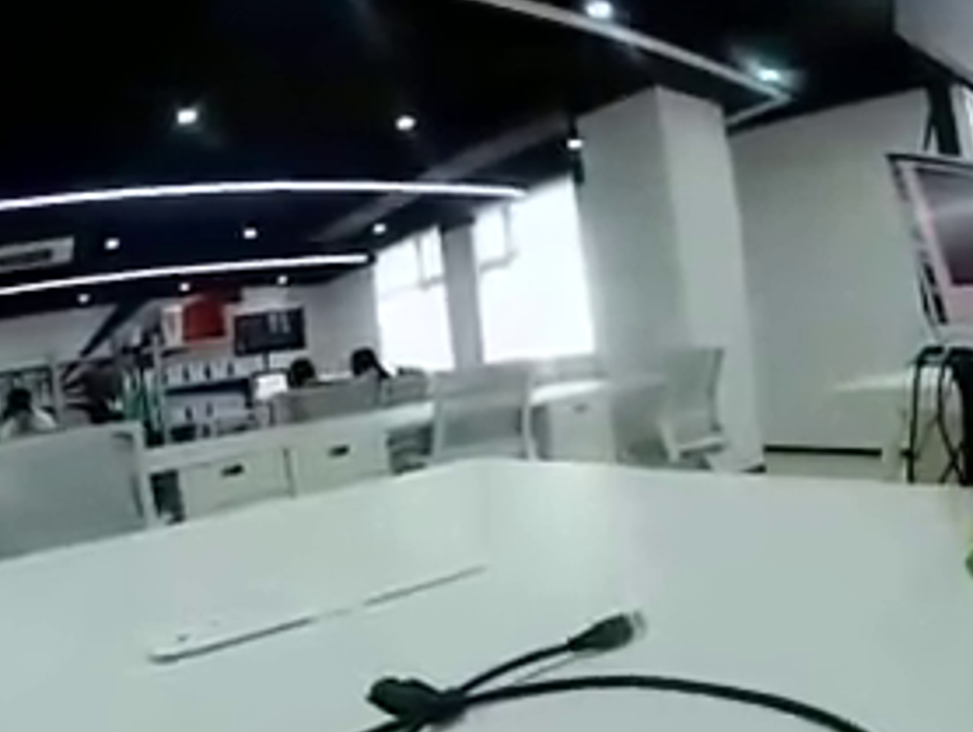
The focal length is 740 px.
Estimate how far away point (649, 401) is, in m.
3.899
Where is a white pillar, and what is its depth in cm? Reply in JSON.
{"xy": [656, 197], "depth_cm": 472.9}
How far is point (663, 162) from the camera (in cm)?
462.7
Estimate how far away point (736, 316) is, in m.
5.002
